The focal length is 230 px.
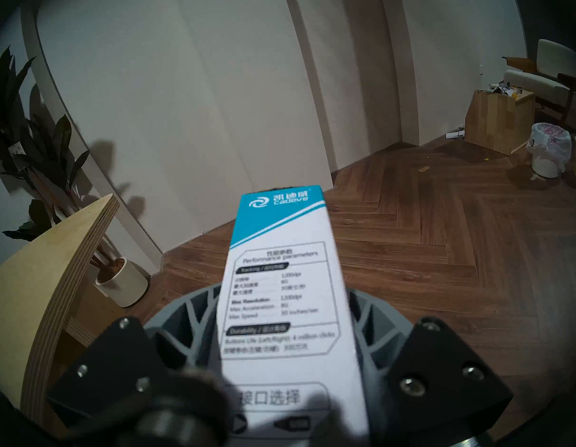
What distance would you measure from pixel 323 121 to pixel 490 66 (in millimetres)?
2105

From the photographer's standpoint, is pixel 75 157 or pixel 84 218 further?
pixel 75 157

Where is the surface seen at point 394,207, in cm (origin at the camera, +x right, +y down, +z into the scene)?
(57.8, -8.3, 123.0)

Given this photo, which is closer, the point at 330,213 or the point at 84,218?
the point at 84,218

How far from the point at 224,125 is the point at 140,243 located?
0.887m

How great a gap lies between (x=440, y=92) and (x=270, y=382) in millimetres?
2132

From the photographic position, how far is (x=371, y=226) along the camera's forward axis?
1169 mm

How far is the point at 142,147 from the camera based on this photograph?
1.228 meters

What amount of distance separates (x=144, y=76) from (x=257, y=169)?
0.792 meters

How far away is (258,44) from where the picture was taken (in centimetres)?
103.7

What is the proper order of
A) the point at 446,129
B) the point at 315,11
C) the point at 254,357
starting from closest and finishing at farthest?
1. the point at 254,357
2. the point at 315,11
3. the point at 446,129

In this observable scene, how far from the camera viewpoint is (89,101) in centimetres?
100.8

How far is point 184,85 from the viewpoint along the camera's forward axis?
1157mm

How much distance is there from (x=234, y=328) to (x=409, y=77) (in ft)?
6.336

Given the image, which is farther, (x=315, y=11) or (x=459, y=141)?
(x=459, y=141)

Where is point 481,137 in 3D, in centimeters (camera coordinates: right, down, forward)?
(136.4, -59.5, 141.2)

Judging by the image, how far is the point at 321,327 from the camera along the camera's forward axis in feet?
0.263

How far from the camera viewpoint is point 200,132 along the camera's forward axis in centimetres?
130.5

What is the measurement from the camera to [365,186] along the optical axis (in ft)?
4.843

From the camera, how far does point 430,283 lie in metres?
0.835

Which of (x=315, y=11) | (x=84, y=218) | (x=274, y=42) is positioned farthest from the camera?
(x=315, y=11)

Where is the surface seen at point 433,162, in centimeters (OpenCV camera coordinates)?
(97.7, -40.3, 145.5)

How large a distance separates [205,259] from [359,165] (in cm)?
127.8
